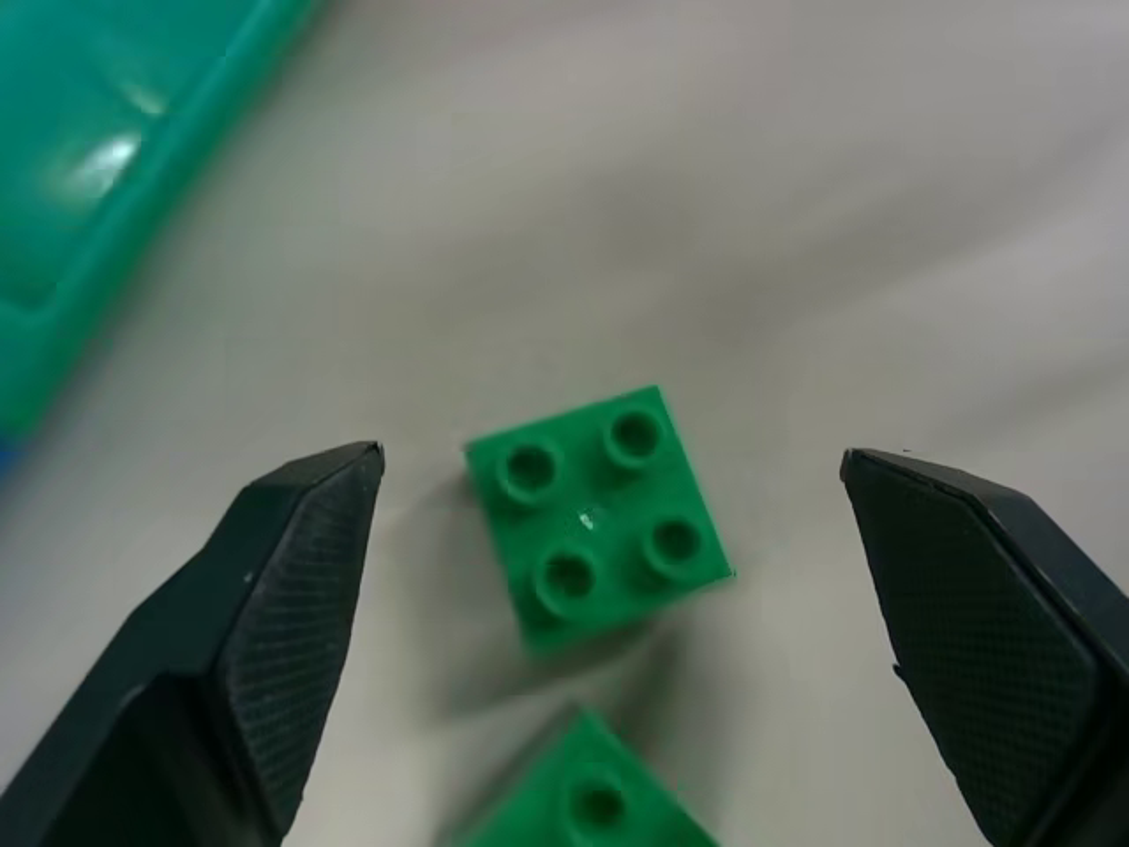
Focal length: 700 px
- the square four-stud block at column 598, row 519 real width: 32 mm
